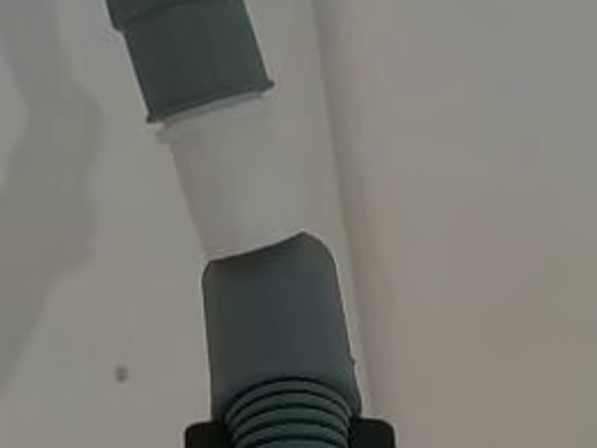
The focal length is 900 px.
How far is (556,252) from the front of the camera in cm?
40.3

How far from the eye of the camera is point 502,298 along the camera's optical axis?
409 mm

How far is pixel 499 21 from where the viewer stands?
0.390m

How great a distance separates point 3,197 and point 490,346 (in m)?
0.237

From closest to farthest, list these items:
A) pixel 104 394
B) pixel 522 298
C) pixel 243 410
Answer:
pixel 243 410, pixel 104 394, pixel 522 298

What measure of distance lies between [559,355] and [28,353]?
0.791 feet

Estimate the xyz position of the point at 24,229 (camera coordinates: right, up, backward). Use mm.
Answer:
(-85, -2, -276)

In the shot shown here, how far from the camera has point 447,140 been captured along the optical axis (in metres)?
0.397

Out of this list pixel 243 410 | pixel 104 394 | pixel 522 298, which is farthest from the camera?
pixel 522 298

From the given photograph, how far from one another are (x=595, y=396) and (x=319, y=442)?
0.915ft

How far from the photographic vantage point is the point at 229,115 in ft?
0.545

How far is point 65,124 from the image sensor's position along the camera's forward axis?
0.946ft

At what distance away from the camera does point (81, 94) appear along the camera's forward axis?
293 millimetres

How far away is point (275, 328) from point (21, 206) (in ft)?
0.461

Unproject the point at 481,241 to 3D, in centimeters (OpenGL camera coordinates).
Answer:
(8.1, -0.9, -40.5)

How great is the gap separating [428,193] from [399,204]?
14mm

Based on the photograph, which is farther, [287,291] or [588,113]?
[588,113]

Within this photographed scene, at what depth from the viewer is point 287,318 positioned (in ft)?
0.539

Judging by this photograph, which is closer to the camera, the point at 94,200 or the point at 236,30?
the point at 236,30

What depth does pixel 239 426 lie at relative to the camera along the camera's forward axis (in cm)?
15.9

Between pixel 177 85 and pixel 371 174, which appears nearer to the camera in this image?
pixel 177 85

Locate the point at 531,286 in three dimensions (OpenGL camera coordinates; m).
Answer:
(0.104, -0.029, -0.407)
